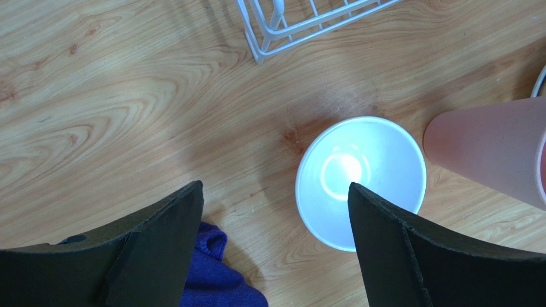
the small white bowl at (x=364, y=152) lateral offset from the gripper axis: Right 85 mm
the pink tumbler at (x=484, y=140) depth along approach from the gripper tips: 67 mm
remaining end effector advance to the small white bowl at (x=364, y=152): 94 mm
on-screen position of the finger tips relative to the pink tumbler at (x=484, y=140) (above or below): Below
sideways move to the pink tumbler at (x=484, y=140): Right 161 mm
